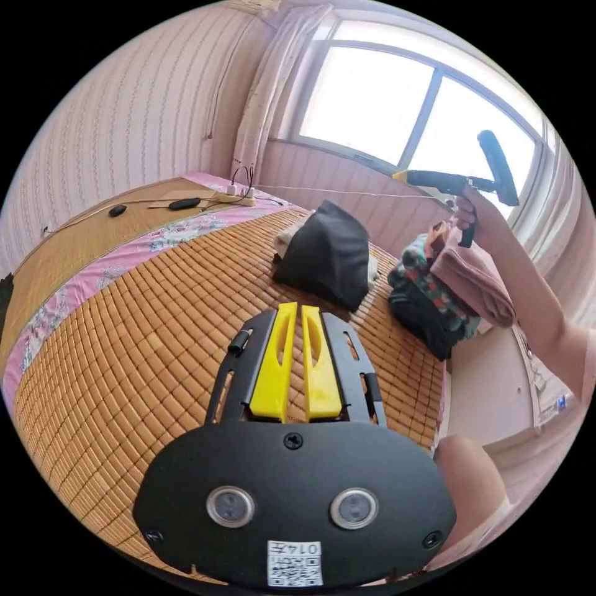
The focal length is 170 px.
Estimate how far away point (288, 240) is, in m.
0.445
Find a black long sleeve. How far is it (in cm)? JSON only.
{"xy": [326, 254], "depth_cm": 39.6}
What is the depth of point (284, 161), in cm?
124.2
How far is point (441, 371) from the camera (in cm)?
38.6
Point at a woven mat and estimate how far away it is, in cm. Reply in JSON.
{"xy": [155, 323], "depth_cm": 29.9}
